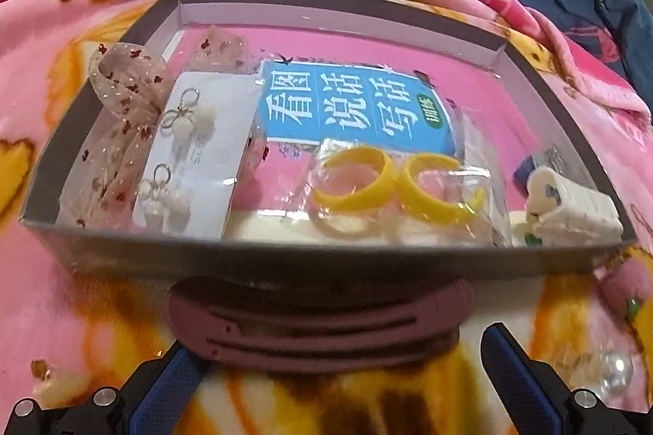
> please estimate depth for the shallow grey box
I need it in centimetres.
~10 cm
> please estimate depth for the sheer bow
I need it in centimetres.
~12 cm
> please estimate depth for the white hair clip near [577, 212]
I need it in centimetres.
~14 cm
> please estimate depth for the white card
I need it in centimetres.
~11 cm
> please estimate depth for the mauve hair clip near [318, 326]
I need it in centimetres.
~11 cm
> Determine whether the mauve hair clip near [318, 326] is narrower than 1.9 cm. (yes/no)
No
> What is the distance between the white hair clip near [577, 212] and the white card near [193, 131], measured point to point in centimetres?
~17 cm
